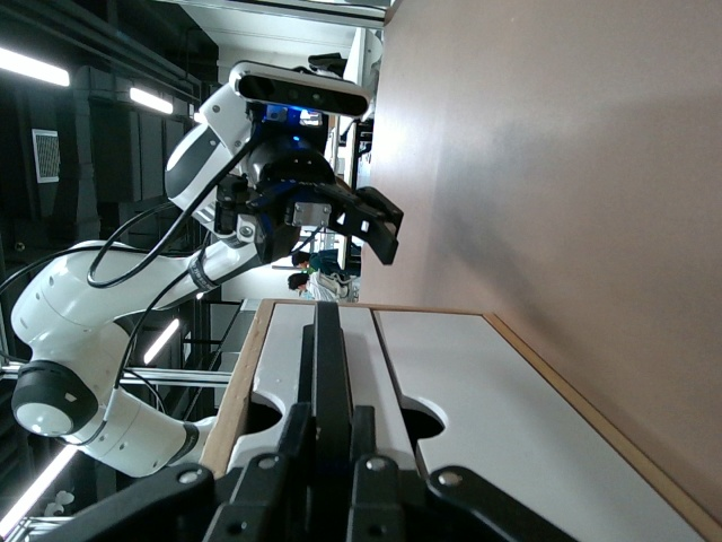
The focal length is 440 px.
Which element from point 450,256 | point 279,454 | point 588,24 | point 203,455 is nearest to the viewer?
point 279,454

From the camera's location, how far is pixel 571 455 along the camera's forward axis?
7.56 inches

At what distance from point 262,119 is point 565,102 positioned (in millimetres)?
241

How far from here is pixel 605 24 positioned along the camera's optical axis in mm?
260

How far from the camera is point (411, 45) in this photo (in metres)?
0.825

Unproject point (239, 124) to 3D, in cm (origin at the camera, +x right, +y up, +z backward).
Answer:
(-11.5, 13.6, -40.1)

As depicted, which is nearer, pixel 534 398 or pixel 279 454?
pixel 279 454

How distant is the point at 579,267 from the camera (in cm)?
26.9

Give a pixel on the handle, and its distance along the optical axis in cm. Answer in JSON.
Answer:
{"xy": [263, 417], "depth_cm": 21.5}

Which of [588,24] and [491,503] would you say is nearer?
[491,503]

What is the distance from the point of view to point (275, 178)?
14.94 inches

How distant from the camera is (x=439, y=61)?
626 mm

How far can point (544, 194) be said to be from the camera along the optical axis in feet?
1.038

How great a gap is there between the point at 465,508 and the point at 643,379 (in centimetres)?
16.0

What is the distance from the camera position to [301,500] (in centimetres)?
12.9

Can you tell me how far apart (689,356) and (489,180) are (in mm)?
266

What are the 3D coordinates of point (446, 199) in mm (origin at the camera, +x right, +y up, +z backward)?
(104, 93, -552)

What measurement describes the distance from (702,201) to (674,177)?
2.0cm
